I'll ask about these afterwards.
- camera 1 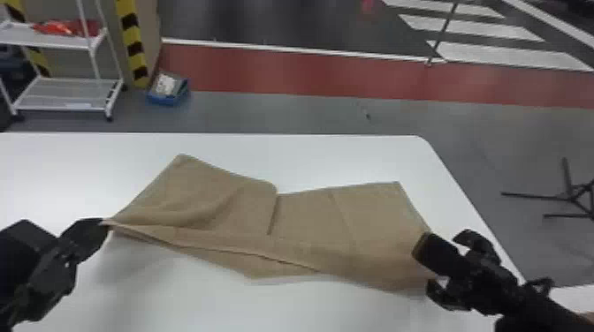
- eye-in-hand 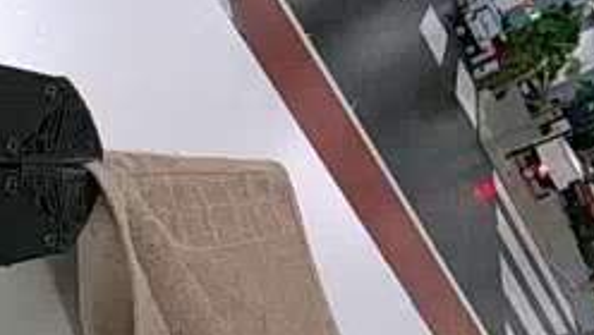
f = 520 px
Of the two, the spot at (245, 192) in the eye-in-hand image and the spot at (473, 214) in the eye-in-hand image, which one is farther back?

spot at (473, 214) in the eye-in-hand image

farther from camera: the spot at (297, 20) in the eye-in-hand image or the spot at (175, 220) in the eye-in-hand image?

spot at (297, 20) in the eye-in-hand image

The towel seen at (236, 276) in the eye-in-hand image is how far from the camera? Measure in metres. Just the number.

0.37

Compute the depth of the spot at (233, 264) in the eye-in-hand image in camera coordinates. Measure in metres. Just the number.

0.37

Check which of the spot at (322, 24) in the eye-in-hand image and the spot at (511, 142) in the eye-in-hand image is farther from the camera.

spot at (511, 142) in the eye-in-hand image

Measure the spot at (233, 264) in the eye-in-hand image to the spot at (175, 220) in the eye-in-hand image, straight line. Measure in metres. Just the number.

0.06

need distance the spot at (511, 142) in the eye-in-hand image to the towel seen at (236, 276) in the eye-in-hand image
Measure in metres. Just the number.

7.38

